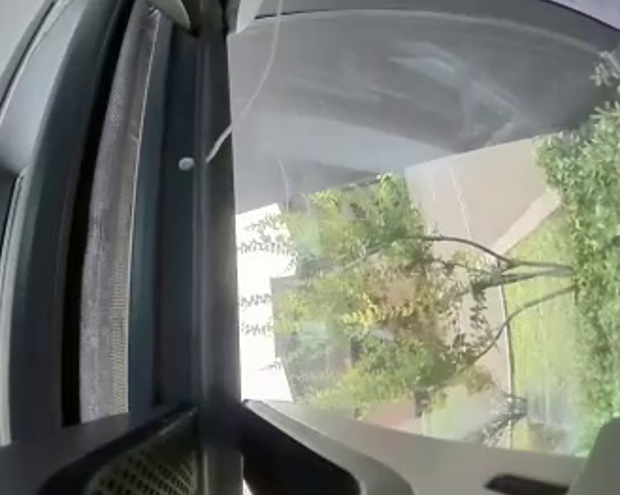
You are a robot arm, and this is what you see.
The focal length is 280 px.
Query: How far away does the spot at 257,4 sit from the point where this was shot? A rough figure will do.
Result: 5 inches.
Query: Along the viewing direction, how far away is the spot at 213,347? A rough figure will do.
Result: 4 inches.
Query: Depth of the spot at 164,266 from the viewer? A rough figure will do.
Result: 4 inches.
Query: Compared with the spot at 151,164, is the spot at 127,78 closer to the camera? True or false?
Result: False.
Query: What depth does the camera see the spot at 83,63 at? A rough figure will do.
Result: 6 inches.
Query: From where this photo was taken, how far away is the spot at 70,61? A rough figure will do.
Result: 6 inches.
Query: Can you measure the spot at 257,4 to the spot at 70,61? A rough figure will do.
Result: 7 inches.
